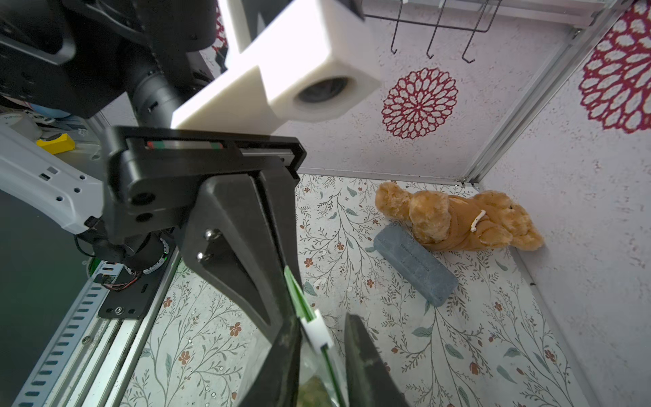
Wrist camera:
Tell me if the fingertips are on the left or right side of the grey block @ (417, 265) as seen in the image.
left

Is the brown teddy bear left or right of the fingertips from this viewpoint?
right

